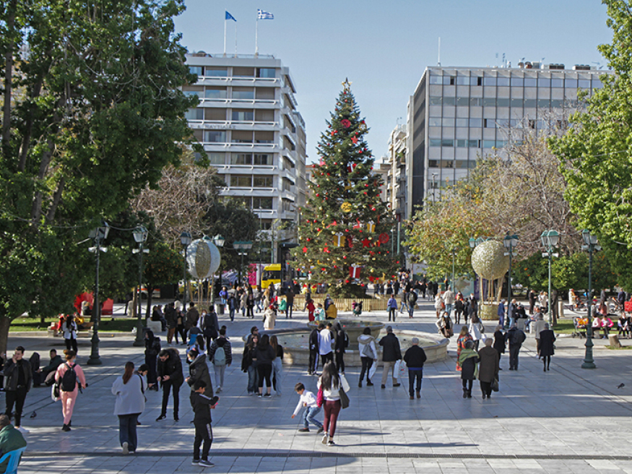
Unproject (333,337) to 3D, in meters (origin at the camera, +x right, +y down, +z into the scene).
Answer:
(0.44, 2.56, 18.02)

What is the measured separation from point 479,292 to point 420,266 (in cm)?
1942

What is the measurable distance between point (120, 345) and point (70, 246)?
642 centimetres

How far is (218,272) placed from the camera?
54.5 m

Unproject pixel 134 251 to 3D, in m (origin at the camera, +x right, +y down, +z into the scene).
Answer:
(-7.02, 0.58, 27.95)

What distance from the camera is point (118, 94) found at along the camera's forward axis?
2024 centimetres

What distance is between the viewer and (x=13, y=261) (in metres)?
20.2

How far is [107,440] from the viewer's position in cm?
1206

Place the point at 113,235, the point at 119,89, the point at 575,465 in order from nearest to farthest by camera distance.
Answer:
1. the point at 575,465
2. the point at 119,89
3. the point at 113,235

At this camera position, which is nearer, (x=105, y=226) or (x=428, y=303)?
(x=105, y=226)

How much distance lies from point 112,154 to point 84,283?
4710mm

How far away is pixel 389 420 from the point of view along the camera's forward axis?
1358 cm

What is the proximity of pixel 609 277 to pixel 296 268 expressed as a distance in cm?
2200

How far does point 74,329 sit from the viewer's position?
929 inches

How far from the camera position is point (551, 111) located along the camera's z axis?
141ft

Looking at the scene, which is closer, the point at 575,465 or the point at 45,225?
the point at 575,465

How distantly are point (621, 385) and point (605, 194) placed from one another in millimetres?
5294

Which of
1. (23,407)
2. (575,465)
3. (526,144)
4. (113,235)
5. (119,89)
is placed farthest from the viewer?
(526,144)

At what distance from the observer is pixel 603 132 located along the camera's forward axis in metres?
19.2

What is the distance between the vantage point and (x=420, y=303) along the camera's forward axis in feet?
180

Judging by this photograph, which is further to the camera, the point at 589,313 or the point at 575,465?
the point at 589,313

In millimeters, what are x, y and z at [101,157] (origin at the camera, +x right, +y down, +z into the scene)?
(-5961, -2222, 20107)

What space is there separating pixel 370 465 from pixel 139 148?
1286cm
